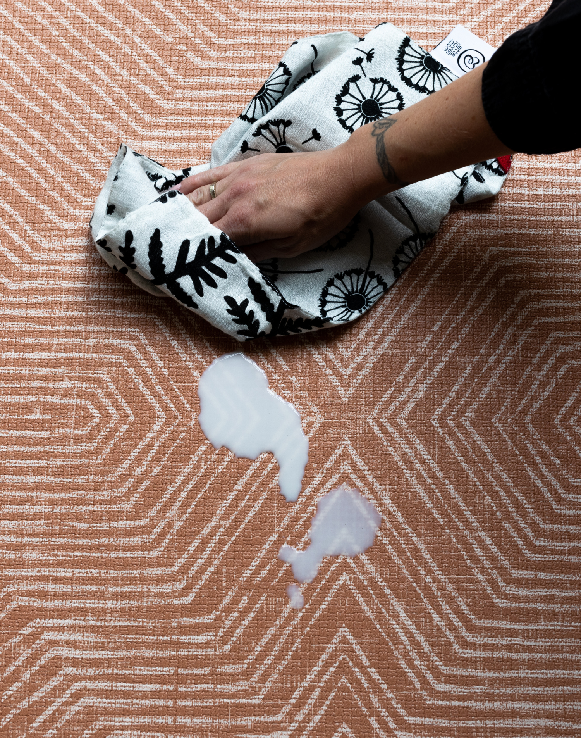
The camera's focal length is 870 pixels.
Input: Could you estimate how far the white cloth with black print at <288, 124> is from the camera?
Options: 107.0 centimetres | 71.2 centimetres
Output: 71.2 centimetres
